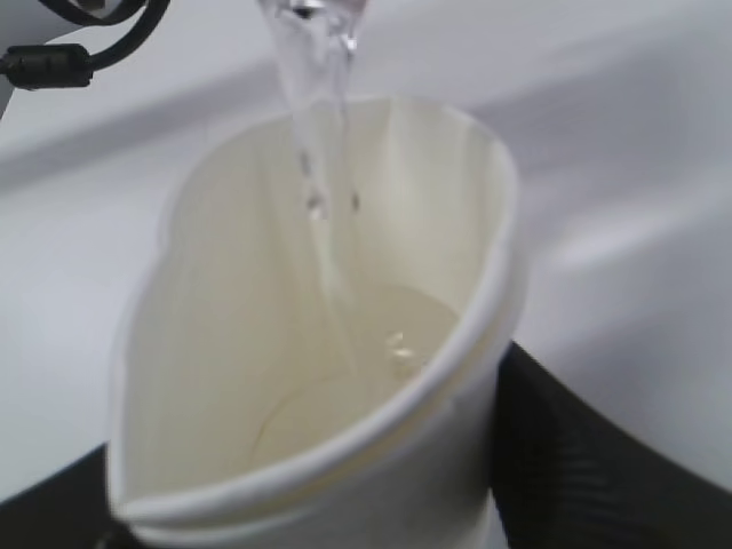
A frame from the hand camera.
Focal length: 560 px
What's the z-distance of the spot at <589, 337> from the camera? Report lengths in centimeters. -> Roughly 21.2 cm.
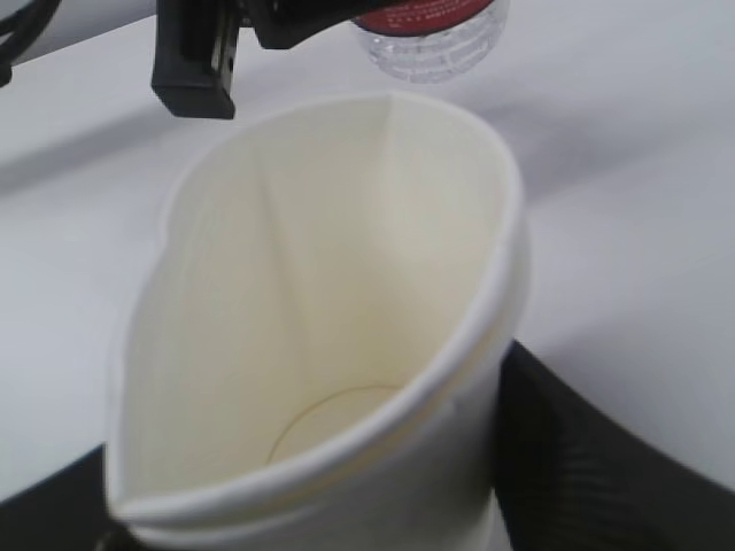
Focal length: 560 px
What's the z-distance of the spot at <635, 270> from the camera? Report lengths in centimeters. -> Roughly 22.3 cm.
